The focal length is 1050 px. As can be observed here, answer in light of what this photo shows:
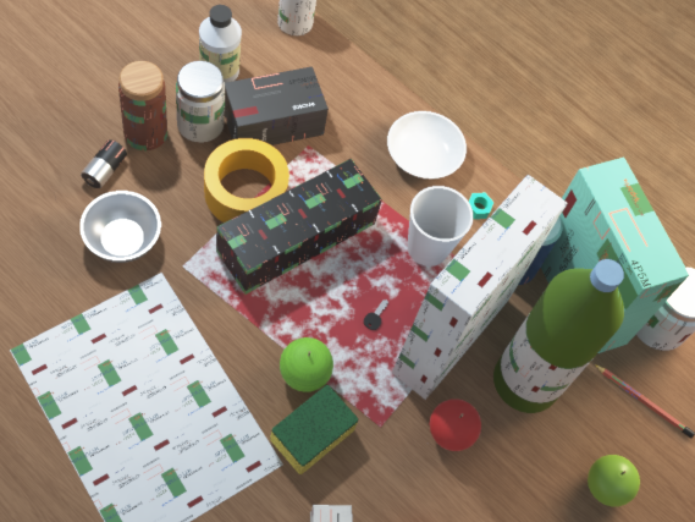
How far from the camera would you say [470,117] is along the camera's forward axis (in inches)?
93.96

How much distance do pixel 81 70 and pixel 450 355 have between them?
0.690 metres

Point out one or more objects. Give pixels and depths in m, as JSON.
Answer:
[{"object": "battery", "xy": [104, 164], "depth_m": 1.380}, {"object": "sponge", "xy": [314, 429], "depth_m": 1.241}, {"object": "cup", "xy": [437, 221], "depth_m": 1.408}, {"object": "jar", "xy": [680, 313], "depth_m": 1.301}]

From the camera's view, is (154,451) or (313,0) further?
(313,0)

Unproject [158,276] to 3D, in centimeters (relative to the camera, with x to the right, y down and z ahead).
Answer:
(-24.5, 2.1, 135.0)

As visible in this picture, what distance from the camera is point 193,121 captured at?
55.15 inches

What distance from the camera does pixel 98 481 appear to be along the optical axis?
4.010 ft

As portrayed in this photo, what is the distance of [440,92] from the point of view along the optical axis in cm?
240.9

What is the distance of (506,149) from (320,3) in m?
0.573

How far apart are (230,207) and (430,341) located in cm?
33.5

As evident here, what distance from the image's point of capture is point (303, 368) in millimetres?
1255

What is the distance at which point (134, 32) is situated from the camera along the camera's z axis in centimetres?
152.4

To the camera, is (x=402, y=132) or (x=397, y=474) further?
(x=402, y=132)

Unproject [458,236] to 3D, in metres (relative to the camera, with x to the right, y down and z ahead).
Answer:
(0.140, -0.031, 1.322)

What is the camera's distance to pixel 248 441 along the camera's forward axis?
1265 millimetres

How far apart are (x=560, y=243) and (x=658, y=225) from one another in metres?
0.153

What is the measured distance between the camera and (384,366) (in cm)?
133.1
